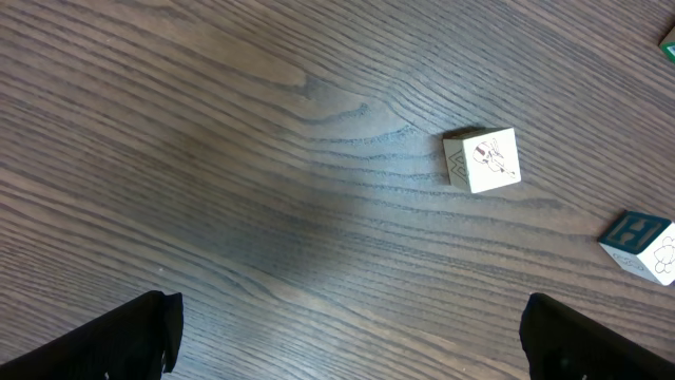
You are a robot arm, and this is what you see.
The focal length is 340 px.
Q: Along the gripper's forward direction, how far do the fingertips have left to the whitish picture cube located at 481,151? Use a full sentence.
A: Along the tool axis, the whitish picture cube located at 481,151 sits beyond the tool tip by 0.108 m.
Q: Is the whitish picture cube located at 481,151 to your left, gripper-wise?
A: No.
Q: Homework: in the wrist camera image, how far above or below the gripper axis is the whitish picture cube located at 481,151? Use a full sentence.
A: The up/down move of the end effector in its own frame that lines it up with the whitish picture cube located at 481,151 is 0.009 m up.
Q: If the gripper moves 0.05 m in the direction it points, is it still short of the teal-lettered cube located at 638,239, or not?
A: Yes.
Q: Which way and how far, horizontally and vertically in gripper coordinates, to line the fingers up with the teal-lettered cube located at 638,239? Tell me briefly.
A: Move 0.191 m to the right and 0.050 m down.
